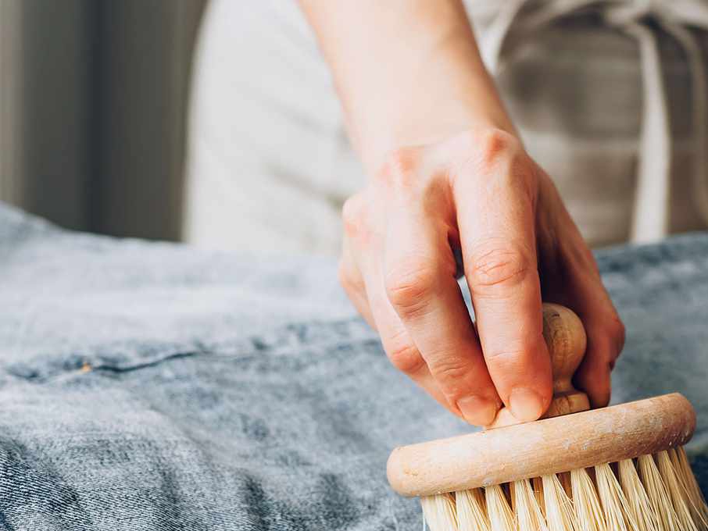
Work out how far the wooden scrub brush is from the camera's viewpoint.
roughly 20 in

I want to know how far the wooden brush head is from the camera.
roughly 19 in

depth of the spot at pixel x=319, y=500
roughly 21 in

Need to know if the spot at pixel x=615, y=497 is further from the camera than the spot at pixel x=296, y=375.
no

